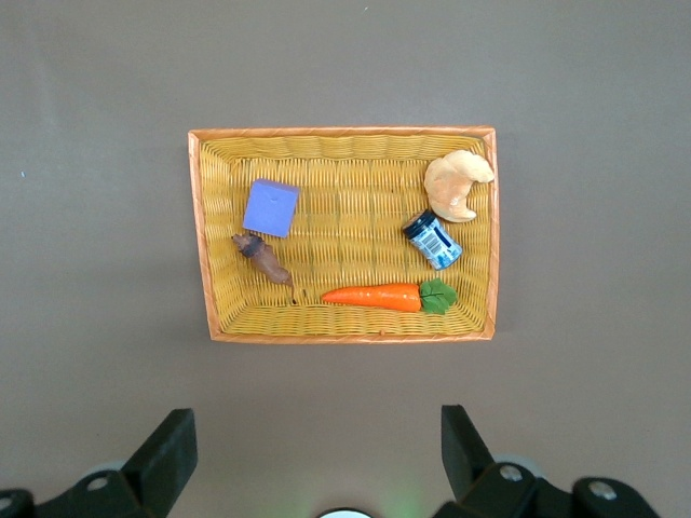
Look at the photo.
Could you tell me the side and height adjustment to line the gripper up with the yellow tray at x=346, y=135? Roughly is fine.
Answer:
0 inches right / 7 inches up
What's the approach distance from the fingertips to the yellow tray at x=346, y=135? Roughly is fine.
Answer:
15 inches
